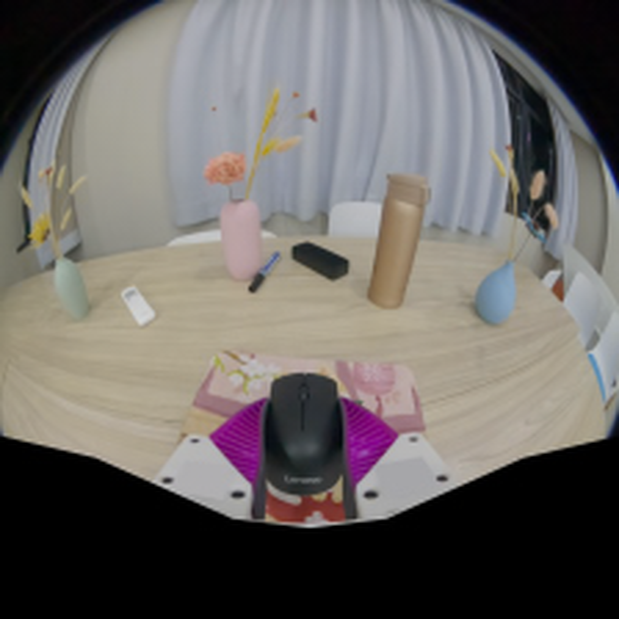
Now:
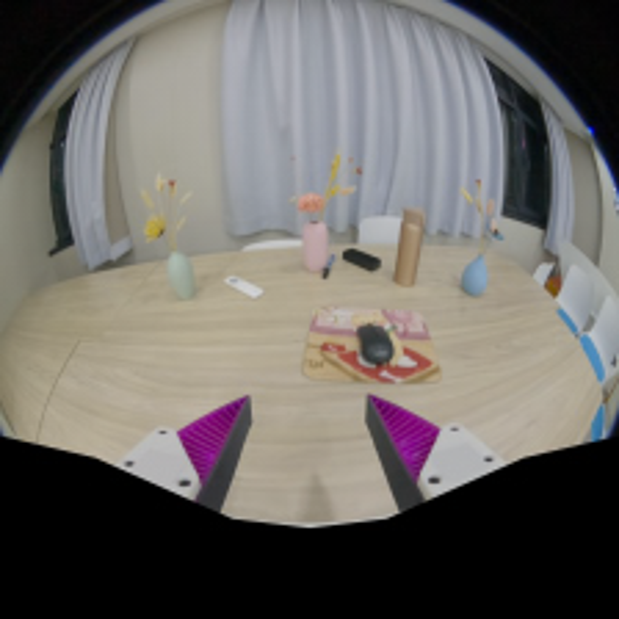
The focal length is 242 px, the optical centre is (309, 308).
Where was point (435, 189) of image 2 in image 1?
[430, 172]
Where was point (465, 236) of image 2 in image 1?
[463, 231]
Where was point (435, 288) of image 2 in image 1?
[435, 312]
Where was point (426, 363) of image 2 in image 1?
hidden
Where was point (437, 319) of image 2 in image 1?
[440, 377]
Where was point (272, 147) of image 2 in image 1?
[224, 117]
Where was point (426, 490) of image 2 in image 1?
on the gripper
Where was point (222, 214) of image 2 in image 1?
[166, 200]
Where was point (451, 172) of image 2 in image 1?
[451, 155]
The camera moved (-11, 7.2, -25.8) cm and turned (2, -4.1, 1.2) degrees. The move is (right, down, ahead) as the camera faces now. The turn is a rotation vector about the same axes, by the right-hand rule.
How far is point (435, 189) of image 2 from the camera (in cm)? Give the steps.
Same point in image 1: (430, 172)
Lens distortion: too large to triangulate
Depth: about 109.0 cm
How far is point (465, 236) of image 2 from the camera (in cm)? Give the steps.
Same point in image 1: (463, 231)
Lens distortion: too large to triangulate
Depth: about 134.3 cm
